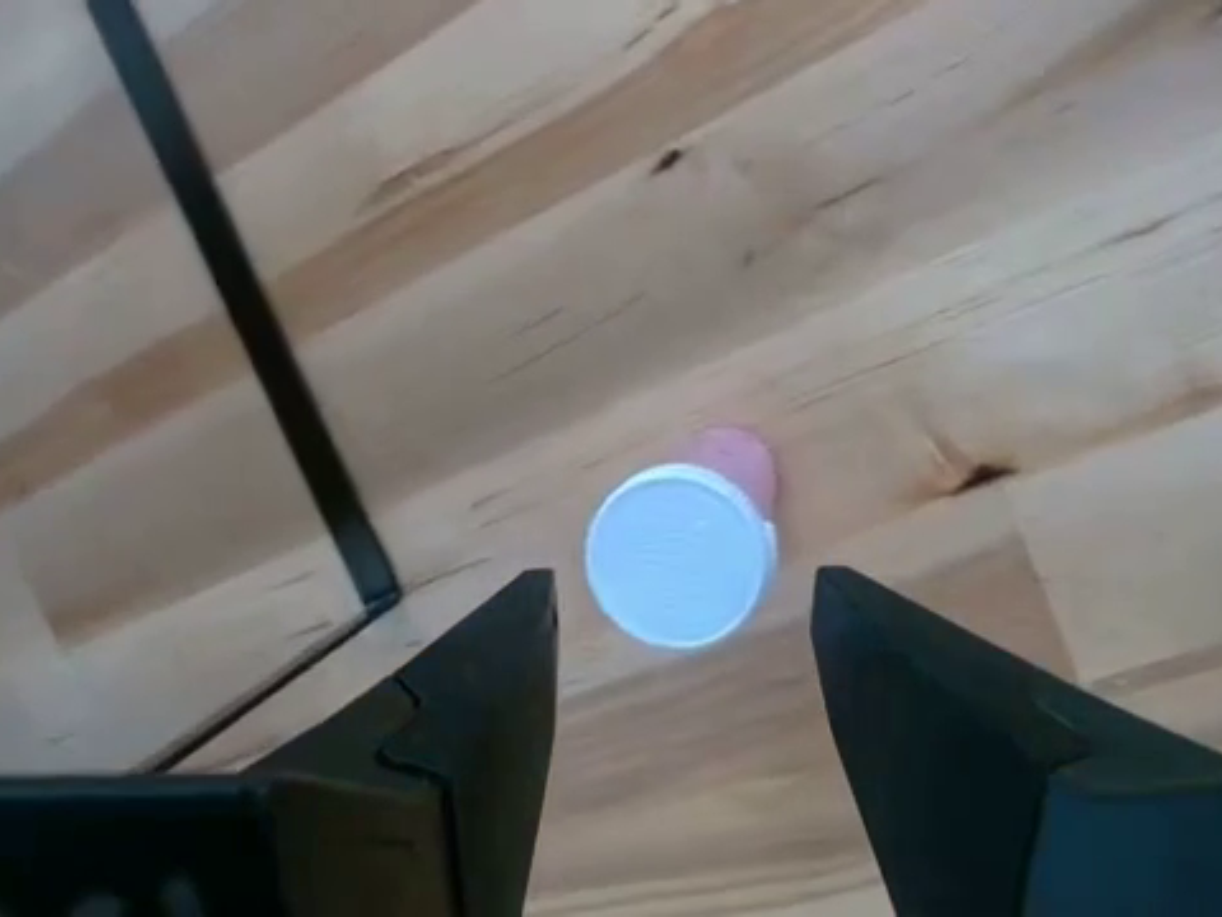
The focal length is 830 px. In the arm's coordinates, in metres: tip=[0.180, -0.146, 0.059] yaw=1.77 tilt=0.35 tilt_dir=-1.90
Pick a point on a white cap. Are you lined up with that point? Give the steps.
White cap: at (678, 554)
Where the gripper would land: (716, 574)
Offset right in the picture ≈ -0.006 m
Offset up in the picture ≈ 0.002 m
Picture right, in the arm's axes = (cos(yaw), sin(yaw)) = (cos(1.77), sin(1.77)) = (-0.198, 0.980)
Picture up, in the arm's axes = (-sin(yaw), cos(yaw)) = (-0.980, -0.198)
Move = offset right * picture right + offset up * picture up = -0.006 * (-0.198, 0.980) + 0.002 * (-0.980, -0.198) = (-0.001, -0.006) m
New position = tip + move = (0.180, -0.146) + (-0.001, -0.006) = (0.179, -0.152) m
Length of the move = sqrt((-0.001)^2 + (-0.006)^2) = 0.006 m
Lined up (within 0.02 m)? 0.006 < 0.02, so yes
